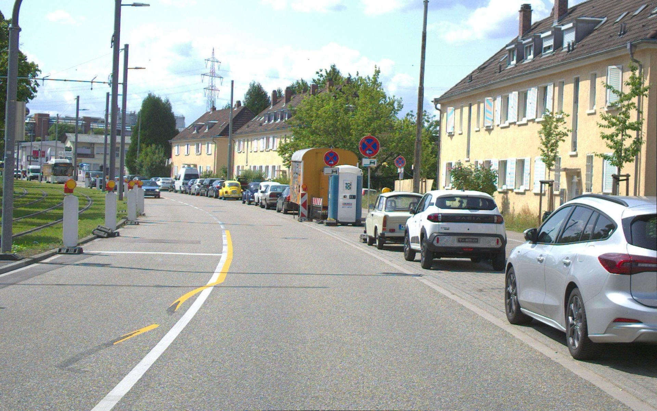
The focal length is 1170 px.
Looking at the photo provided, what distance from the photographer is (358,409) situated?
8.16m

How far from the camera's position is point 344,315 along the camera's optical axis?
1381 cm

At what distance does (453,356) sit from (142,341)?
119 inches

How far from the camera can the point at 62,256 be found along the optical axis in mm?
22659

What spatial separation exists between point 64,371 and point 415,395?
2944 millimetres

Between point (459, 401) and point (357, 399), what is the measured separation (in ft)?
2.45

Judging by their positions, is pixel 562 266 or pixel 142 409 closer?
pixel 142 409

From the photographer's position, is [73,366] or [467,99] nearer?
[73,366]

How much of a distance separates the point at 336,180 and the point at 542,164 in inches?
337

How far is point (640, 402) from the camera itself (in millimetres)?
8489

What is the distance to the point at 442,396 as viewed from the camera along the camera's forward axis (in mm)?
8611

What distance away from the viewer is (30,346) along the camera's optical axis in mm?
10831

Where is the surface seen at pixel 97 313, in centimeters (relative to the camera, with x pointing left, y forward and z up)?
(265, 1357, -129)

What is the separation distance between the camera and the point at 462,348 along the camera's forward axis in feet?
36.8

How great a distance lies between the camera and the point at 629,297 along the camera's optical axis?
9.59 meters

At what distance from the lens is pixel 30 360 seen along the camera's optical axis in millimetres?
10043

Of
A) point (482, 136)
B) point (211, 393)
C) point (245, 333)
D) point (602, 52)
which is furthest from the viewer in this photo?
point (482, 136)

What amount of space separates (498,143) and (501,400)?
47717mm

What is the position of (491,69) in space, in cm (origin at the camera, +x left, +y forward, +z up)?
(-877, 6205, 695)

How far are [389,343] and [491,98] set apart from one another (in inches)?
1854

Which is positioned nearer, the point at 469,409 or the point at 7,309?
the point at 469,409

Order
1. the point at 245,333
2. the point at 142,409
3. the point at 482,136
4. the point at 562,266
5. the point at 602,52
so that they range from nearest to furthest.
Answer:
the point at 142,409, the point at 562,266, the point at 245,333, the point at 602,52, the point at 482,136

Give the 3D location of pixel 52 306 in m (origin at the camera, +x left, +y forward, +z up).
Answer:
(3.33, 14.27, -1.26)
